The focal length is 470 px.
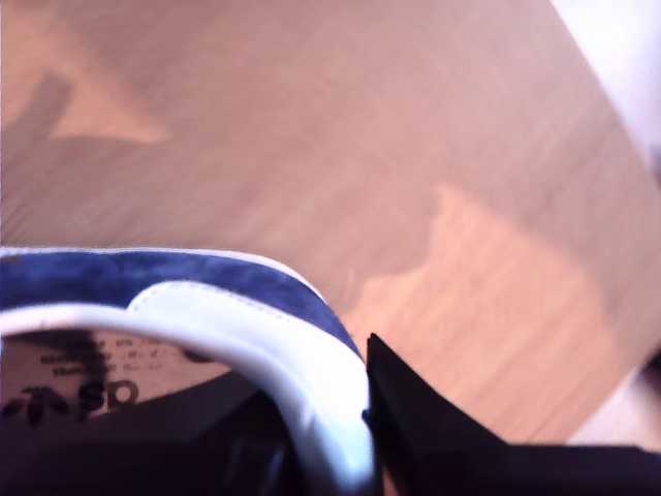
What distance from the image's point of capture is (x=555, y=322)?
20.5 centimetres

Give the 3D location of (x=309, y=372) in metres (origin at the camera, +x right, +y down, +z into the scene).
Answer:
(-0.005, 0.023, 0.085)

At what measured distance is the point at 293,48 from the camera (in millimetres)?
165

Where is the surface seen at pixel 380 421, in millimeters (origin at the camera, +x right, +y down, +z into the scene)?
(9, 35, 94)

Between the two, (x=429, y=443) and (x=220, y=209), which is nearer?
(x=429, y=443)

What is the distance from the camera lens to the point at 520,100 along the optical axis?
18.7cm

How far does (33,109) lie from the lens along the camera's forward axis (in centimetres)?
14.9

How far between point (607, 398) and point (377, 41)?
18.7 centimetres

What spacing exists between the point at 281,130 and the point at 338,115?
0.071 feet

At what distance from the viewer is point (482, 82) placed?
0.183 metres

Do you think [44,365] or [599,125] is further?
[599,125]

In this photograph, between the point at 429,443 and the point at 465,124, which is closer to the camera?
the point at 429,443

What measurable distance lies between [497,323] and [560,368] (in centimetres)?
3.9

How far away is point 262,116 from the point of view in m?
0.166

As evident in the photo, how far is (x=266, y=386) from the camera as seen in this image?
0.085m

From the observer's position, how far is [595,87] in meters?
0.194

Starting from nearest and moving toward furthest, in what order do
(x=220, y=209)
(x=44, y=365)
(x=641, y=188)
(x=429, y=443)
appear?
1. (x=429, y=443)
2. (x=44, y=365)
3. (x=220, y=209)
4. (x=641, y=188)

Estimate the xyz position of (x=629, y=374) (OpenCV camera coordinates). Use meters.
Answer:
(0.135, 0.058, 0.218)

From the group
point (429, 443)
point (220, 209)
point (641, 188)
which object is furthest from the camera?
point (641, 188)

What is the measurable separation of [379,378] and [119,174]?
0.366ft

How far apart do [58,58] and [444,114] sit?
134 mm

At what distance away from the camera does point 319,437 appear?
0.081m
